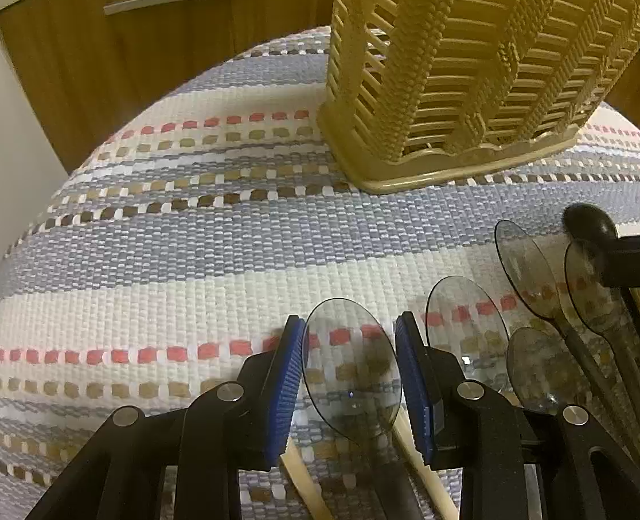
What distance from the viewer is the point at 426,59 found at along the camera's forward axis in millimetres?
105

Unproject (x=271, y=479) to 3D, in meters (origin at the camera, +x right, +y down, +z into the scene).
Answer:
(-0.020, 0.081, 0.113)

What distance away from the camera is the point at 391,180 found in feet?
0.551

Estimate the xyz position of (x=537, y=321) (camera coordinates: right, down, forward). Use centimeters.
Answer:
(10.3, 3.1, 14.4)

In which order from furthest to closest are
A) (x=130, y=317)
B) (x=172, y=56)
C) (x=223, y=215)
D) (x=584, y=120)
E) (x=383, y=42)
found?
(x=172, y=56), (x=584, y=120), (x=223, y=215), (x=130, y=317), (x=383, y=42)

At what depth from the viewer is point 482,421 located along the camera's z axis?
66 mm

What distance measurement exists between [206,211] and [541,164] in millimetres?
205

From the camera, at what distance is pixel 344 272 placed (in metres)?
0.152

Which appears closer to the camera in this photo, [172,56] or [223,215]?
[223,215]

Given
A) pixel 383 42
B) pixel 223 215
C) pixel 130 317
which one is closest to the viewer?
pixel 383 42

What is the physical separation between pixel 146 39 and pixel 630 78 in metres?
0.670

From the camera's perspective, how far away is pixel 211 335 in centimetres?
13.6

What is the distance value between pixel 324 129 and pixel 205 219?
81mm

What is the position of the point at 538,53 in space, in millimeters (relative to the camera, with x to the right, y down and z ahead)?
(89, -85, 107)

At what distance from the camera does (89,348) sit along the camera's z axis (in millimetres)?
127

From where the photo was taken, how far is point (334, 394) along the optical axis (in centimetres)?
12.9

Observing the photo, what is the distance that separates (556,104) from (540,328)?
12.1 centimetres

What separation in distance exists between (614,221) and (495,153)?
0.355ft

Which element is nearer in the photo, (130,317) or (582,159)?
(130,317)

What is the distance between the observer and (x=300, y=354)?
0.119 meters

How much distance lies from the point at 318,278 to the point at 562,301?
12.5 centimetres

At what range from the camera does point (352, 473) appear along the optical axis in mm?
115

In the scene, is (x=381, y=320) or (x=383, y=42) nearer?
(x=383, y=42)
